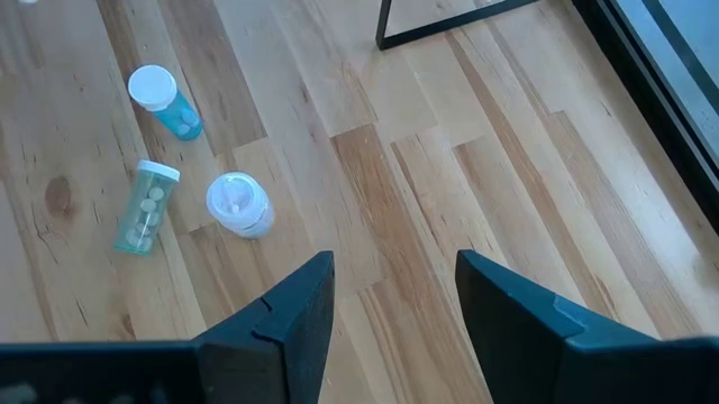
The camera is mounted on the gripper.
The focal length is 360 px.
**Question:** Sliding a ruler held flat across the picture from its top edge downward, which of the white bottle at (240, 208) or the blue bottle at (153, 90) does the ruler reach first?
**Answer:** the blue bottle

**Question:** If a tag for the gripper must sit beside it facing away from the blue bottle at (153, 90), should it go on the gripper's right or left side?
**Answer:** right

